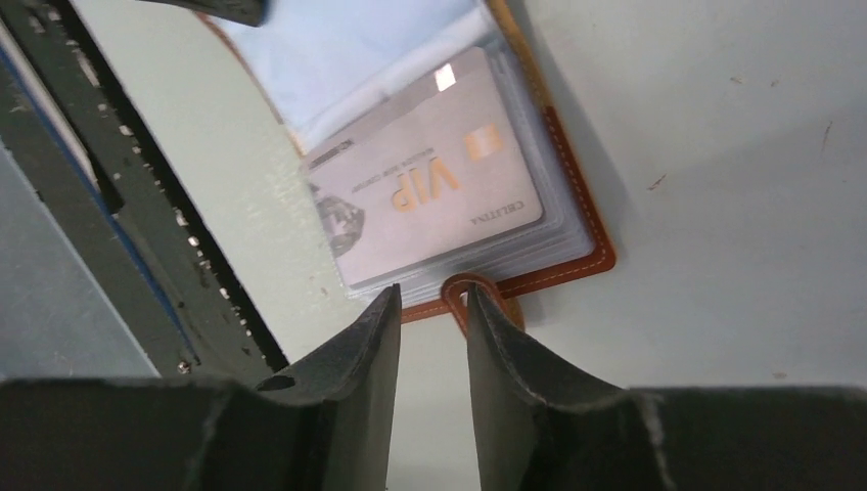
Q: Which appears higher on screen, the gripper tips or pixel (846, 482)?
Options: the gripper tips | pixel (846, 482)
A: the gripper tips
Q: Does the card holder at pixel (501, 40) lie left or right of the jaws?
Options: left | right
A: right
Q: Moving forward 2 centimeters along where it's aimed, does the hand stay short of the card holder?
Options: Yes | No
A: Yes
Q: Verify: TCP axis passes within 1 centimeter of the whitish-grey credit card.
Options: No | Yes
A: No
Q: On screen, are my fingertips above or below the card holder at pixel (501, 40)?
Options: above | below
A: below
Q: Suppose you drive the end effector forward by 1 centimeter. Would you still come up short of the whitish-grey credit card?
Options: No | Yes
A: Yes
